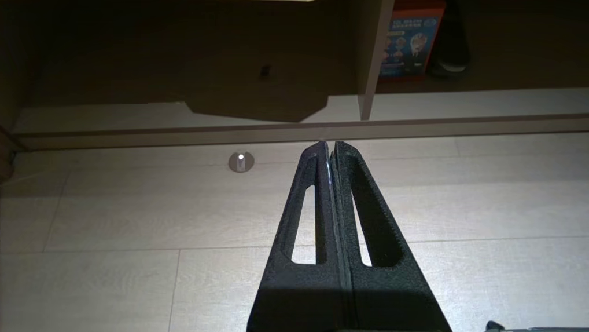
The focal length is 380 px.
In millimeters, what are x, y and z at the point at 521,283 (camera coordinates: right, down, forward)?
(433, 224, 714)

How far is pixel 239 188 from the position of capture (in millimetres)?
832

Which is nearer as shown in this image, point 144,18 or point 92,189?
point 92,189

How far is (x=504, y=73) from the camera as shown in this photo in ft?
2.80

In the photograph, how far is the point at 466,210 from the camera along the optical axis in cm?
78.7

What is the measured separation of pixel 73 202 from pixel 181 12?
1.769 ft

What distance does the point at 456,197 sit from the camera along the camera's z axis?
2.624ft

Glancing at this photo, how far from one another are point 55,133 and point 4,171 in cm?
15.7

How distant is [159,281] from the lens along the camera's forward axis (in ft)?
2.43

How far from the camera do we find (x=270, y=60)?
90.1 cm

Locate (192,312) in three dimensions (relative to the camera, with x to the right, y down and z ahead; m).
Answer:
(-0.192, 0.274, 0.711)

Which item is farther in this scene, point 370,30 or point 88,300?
point 88,300

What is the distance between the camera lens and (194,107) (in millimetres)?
848

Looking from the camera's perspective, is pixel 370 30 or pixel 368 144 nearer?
pixel 370 30

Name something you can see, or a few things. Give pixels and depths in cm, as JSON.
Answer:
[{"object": "light wood shoe shelf", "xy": [367, 59], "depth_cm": 70.1}]

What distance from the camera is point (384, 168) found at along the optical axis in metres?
0.84

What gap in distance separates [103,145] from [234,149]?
30.4 centimetres

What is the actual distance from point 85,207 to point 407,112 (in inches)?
28.69
